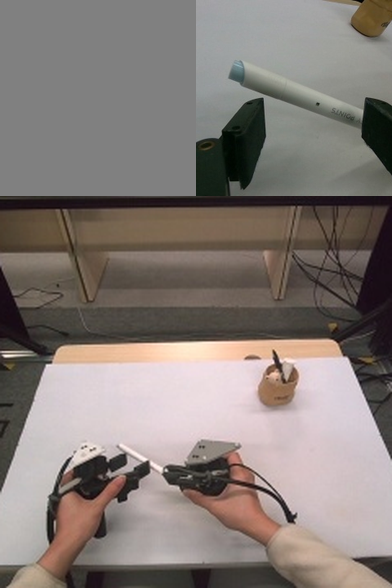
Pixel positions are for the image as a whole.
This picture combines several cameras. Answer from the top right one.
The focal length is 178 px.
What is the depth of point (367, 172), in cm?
16.4
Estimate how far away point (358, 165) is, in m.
0.17
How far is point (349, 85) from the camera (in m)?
0.24
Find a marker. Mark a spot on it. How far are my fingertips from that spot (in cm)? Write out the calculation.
Where the fingertips would meet: at (314, 109), depth ≈ 11.4 cm
Marker: at (298, 98), depth ≈ 10.4 cm
Ahead = object depth - fingertip depth = 10.4 - 11.4 = -1.0 cm
Right of the fingertips ≈ -1.0 cm
Down from the fingertips ≈ -0.7 cm
Distance = √(ahead² + right² + down²) = √((-1.0)² + (-1.0)² + (-0.7)²) = 1.6 cm
